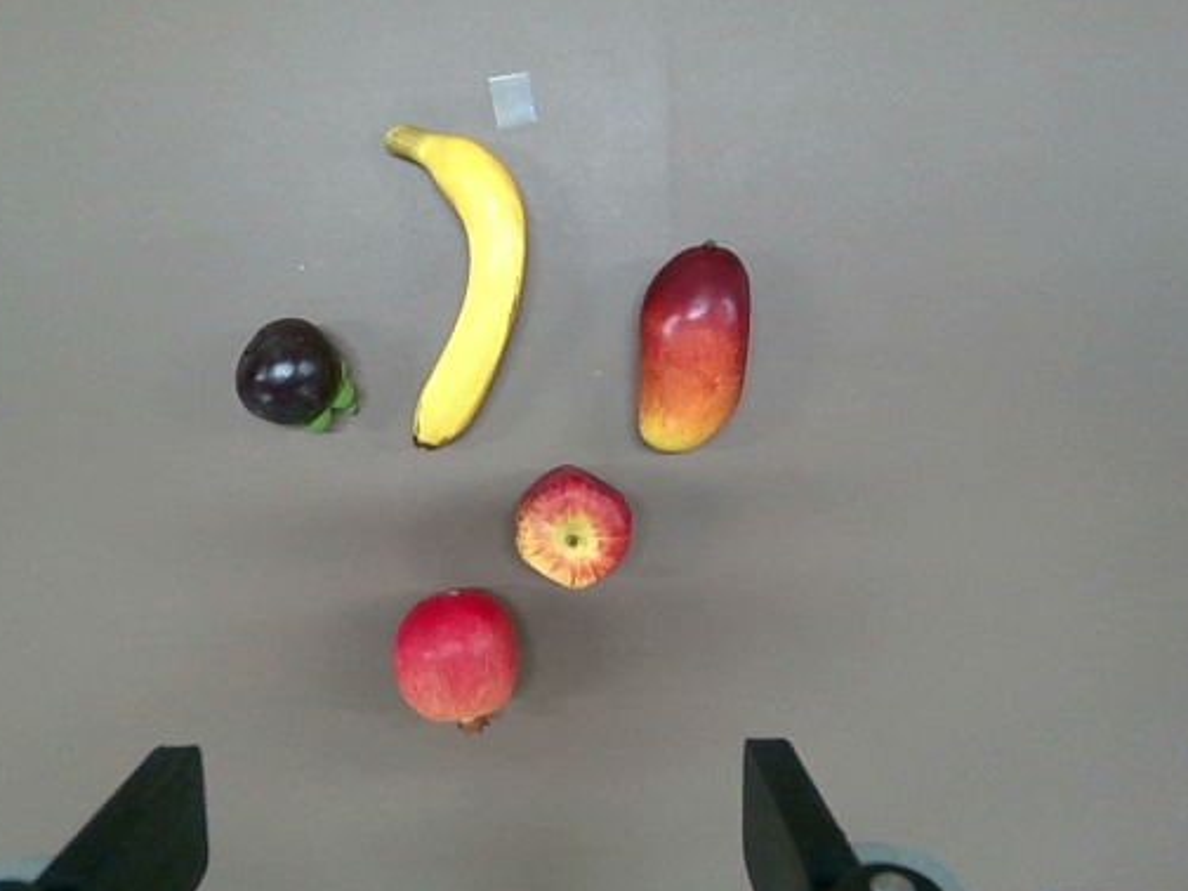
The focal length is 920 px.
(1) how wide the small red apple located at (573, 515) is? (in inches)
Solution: Approximately 2.6 inches.
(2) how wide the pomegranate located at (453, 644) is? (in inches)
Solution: Approximately 2.9 inches.
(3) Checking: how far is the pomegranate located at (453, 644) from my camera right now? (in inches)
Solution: Approximately 21.1 inches.
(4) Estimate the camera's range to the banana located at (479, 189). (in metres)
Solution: Approximately 0.518 metres.
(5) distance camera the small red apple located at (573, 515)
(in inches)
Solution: Approximately 20.5 inches.
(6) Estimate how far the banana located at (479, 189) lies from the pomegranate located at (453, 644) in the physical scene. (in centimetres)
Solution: Approximately 26.3 centimetres.
